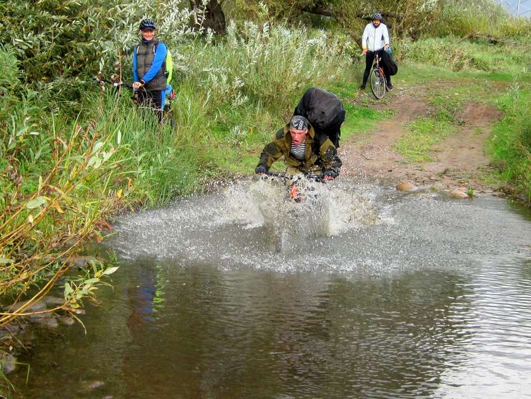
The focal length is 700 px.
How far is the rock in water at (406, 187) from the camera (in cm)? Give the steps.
Edges: (395, 187), (415, 187)
Real size ~ 30.5 cm
Apparent size = 415 - 395 = 20 px
Depth = focal length * real size / apparent size = 700 * 30.5 / 20 = 1067.5 cm
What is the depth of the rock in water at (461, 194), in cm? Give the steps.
Edges: (449, 194), (468, 195)
Real size ~ 28.1 cm
Apparent size = sqrt((468 - 449)**2 + (195 - 194)**2) = 19 px
Depth = focal length * real size / apparent size = 700 * 28.1 / 19 = 1035.3 cm
